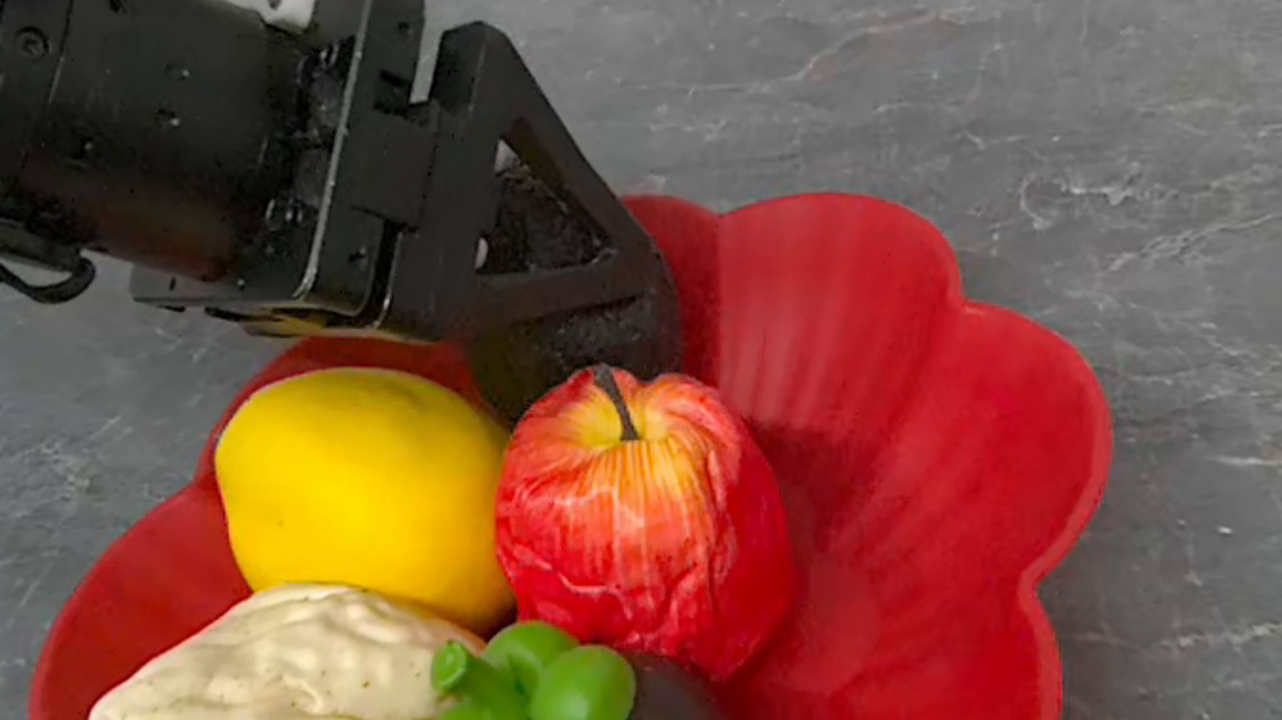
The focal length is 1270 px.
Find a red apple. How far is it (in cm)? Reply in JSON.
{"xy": [643, 518], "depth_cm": 26.7}
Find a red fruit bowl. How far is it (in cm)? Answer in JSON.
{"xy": [919, 409], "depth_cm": 32.4}
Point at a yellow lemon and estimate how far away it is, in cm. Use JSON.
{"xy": [352, 448], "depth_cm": 31.2}
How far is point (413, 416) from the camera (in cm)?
31.9
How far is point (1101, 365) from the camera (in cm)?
35.7
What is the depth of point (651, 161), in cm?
50.8
